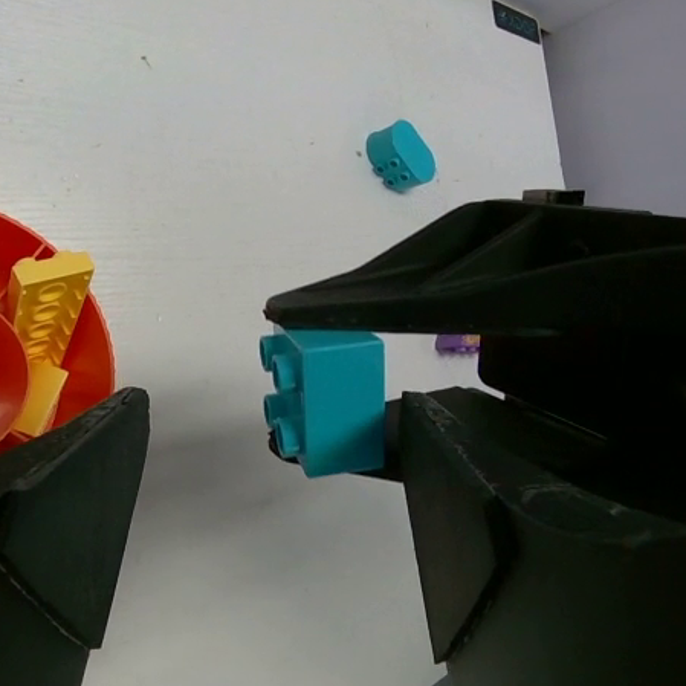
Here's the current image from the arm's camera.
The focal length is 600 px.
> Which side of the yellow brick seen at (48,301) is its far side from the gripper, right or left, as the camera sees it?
left
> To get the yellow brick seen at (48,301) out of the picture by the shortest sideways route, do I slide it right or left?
left
